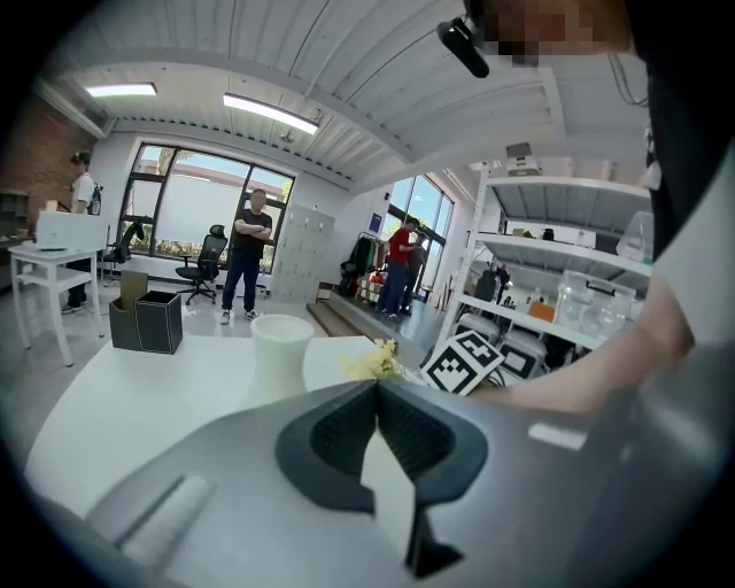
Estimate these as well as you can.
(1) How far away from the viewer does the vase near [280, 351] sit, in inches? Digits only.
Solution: 5.4
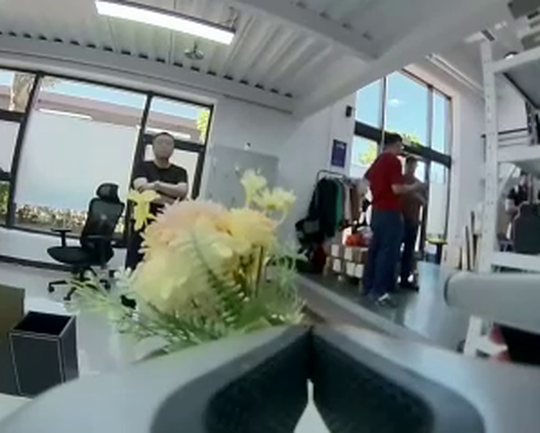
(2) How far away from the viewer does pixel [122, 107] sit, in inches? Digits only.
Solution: 137.0
